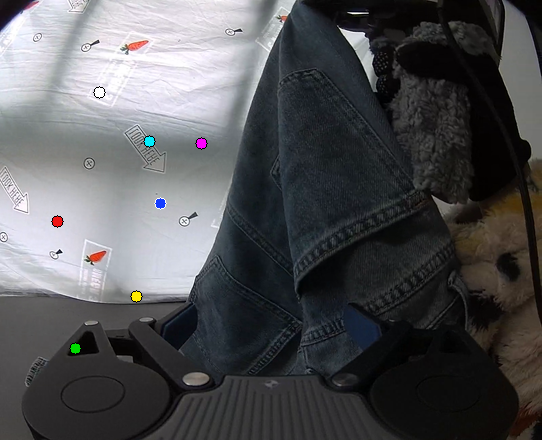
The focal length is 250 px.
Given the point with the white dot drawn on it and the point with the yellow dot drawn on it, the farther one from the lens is the point with the yellow dot drawn on it.
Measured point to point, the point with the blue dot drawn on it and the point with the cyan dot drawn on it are 0.166 m apart.
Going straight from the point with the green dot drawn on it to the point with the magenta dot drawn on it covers 0.621 m.
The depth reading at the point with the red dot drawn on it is 0.497 m.
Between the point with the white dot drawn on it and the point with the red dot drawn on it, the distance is 0.356 m.
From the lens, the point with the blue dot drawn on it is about 0.606 m away.
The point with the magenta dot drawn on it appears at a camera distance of 0.600 m.
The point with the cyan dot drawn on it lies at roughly 0.544 m from the camera.
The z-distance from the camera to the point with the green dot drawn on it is 0.067 m.
